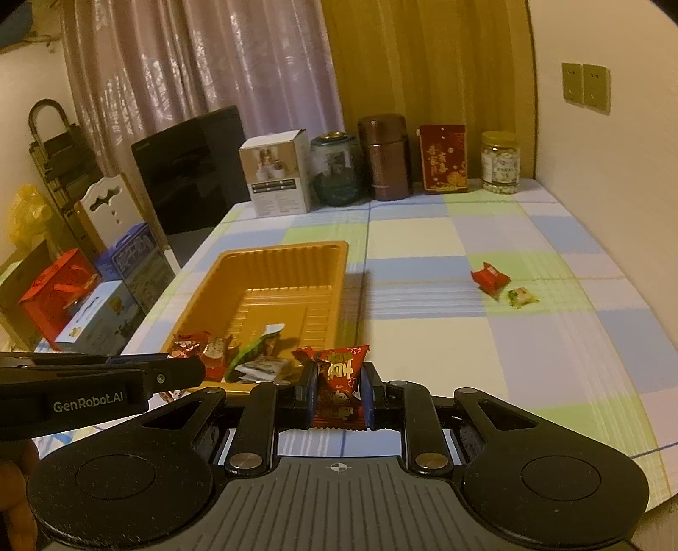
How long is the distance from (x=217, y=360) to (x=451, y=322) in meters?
0.301

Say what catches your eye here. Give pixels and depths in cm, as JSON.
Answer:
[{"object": "bright red snack packet", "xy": [341, 381], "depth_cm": 13.2}, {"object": "small green candy", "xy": [522, 296], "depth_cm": 38.4}, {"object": "red candy", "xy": [489, 276], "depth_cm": 40.7}, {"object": "orange plastic tray", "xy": [237, 276], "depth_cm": 50.7}]

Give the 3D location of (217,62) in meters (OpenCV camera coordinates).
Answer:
(-0.638, -1.237, 1.270)

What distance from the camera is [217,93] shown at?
4.532 ft

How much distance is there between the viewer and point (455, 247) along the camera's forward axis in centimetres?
52.2

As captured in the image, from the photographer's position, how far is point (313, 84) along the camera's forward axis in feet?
4.293

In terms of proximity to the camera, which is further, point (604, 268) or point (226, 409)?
point (604, 268)

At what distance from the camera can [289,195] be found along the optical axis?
0.705m

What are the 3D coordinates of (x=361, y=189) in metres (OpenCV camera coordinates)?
(0.058, -0.249, 0.727)

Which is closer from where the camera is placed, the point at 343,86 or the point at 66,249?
the point at 343,86

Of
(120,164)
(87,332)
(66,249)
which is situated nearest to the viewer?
(87,332)

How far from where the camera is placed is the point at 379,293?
463mm

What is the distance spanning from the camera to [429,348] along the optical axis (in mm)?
363

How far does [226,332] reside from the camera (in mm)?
447

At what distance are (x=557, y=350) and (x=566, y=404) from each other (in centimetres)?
7.9

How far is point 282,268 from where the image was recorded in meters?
0.499

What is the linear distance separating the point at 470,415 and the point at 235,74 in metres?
1.821

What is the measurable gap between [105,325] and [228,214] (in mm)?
487
